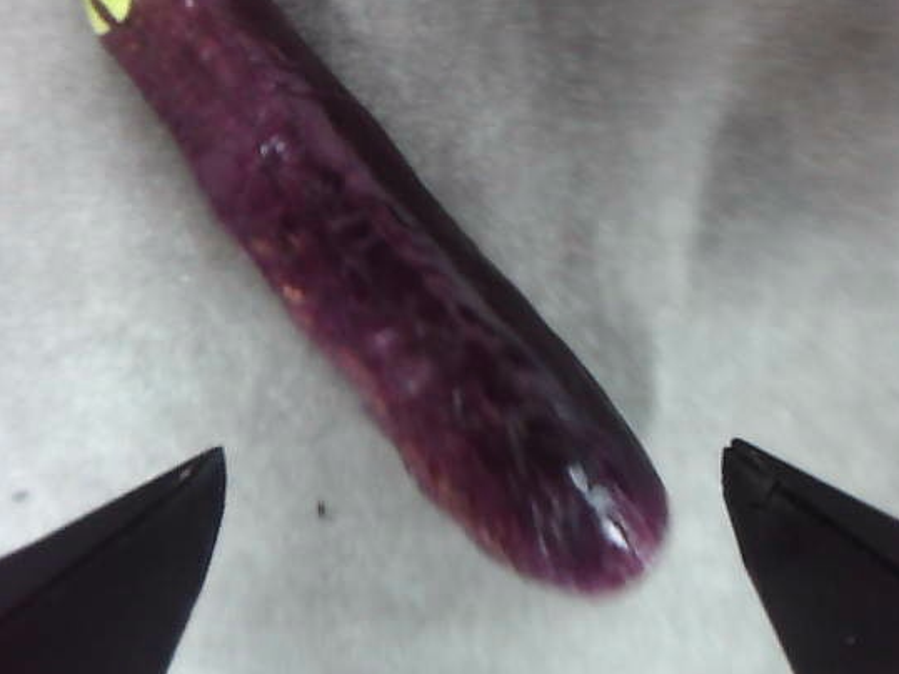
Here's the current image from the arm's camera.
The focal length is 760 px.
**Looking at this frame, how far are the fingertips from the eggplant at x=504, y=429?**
around 0.5 inches

